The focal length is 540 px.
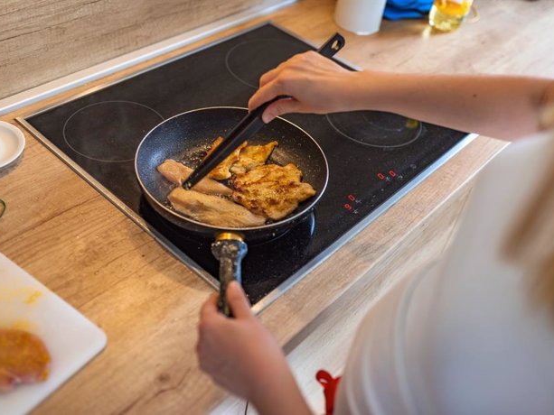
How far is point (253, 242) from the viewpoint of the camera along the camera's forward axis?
2.63ft

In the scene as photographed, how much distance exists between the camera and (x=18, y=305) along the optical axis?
677 millimetres

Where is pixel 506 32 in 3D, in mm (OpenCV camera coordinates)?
(644, -493, 1505)

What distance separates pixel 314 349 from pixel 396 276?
23 centimetres

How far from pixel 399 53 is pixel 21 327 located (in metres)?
1.05

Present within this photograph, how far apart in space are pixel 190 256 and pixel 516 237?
472mm

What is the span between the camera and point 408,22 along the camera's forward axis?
1.46 meters

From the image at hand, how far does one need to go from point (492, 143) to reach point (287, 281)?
579mm

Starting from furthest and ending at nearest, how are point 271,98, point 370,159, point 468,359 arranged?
1. point 370,159
2. point 271,98
3. point 468,359

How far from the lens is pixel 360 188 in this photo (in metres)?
0.95

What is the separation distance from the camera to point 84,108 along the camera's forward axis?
101cm

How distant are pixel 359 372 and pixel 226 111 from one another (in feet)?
1.87

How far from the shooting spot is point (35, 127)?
3.10ft

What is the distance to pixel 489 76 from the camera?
78 cm

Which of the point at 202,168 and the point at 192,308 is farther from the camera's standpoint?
the point at 202,168

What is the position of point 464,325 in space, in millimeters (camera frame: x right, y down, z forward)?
(163, 102, 465)

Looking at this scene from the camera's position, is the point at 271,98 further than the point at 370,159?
No

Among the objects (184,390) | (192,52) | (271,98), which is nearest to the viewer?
(184,390)

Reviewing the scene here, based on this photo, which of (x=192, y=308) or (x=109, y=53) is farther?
(x=109, y=53)

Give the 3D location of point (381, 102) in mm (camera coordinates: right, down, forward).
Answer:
(155, -155, 795)

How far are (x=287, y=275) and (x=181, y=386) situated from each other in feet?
0.71

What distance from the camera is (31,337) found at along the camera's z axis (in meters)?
0.65

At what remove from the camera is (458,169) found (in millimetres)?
1018
